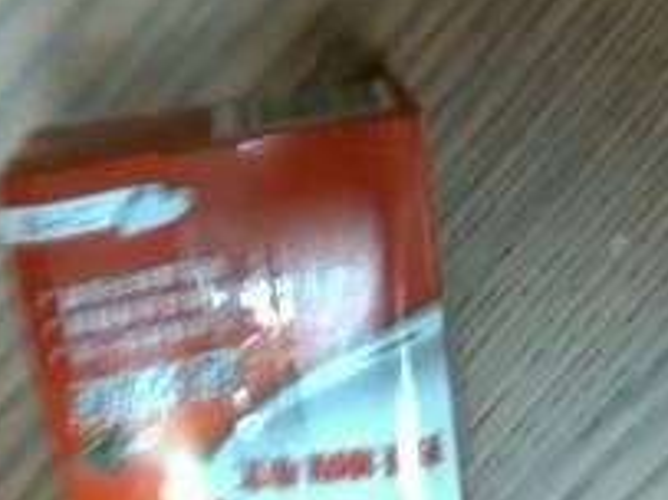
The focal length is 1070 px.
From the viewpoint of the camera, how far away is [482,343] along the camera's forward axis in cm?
21.9

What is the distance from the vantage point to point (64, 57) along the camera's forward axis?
0.20 meters

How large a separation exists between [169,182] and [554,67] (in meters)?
0.08

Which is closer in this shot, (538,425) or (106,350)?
(106,350)

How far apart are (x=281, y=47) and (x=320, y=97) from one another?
0.01 m

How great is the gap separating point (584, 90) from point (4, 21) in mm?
110

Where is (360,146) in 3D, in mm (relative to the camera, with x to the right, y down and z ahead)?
(4, -17, 174)

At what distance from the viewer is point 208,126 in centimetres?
18.5

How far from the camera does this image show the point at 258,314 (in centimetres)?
18.1

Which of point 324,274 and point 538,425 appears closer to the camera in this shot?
point 324,274

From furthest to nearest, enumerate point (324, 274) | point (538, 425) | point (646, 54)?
point (538, 425) → point (646, 54) → point (324, 274)

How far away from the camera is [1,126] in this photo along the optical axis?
0.20 meters

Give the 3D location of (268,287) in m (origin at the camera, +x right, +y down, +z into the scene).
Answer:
(-0.011, 0.006, 0.180)

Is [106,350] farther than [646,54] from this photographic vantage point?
No

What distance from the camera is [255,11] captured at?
0.641 feet

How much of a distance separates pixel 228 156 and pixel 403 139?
0.094ft

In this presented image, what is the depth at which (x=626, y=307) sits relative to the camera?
21.9 centimetres

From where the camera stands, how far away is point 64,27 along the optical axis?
194 millimetres

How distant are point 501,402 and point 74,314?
0.09 metres

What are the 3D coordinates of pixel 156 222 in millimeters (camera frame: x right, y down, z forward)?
(-29, -5, 175)

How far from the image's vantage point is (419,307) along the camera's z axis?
183 mm

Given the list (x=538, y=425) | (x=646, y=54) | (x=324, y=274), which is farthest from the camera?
(x=538, y=425)

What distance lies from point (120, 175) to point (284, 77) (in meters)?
0.04
